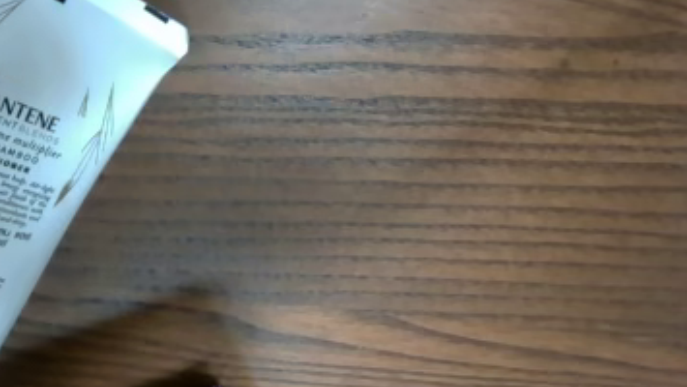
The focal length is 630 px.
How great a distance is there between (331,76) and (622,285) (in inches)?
5.78

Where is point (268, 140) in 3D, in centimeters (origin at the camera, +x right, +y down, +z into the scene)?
(-2.5, -1.7, 20.5)

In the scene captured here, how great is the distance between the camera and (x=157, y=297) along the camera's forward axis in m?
0.212

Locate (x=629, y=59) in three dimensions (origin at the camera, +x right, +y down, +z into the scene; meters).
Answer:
(0.100, -0.047, 0.227)

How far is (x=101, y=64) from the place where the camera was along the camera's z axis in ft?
0.551

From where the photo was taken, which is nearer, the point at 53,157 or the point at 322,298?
the point at 53,157

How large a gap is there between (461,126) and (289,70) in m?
0.063

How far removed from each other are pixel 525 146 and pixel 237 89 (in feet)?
0.340

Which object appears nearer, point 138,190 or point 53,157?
point 53,157

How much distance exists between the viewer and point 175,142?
198 millimetres

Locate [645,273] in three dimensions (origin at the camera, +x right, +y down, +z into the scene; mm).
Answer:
(120, 32, 258)

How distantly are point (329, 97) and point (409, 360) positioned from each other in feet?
0.353

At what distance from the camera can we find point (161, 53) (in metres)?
0.180

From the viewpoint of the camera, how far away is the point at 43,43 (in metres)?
0.157

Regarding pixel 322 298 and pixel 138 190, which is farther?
pixel 322 298

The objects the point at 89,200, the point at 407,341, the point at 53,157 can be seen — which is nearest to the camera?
the point at 53,157

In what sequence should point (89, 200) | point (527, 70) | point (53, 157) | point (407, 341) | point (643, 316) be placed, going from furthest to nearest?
point (643, 316), point (407, 341), point (527, 70), point (89, 200), point (53, 157)

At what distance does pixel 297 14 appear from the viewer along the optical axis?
0.195m

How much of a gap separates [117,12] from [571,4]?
0.481 ft

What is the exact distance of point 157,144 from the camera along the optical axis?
7.74 inches

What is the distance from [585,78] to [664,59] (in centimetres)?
3.1

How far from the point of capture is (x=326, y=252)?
222 millimetres

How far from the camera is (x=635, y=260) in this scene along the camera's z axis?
0.255 m
